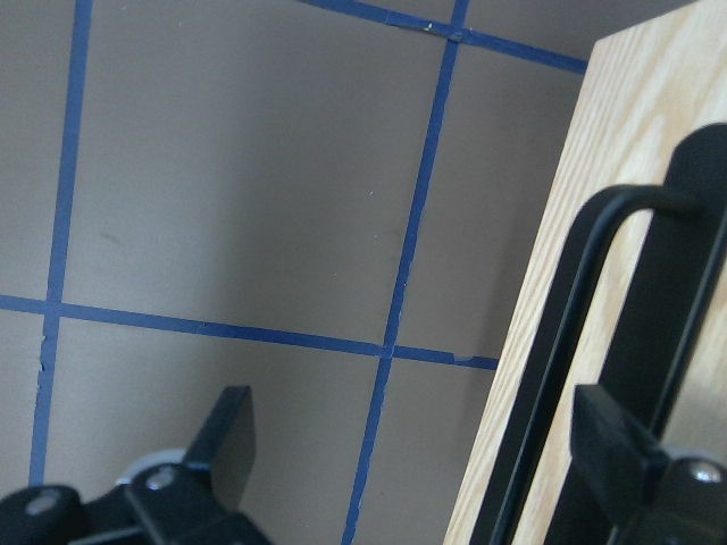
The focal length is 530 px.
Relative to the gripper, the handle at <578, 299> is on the right.
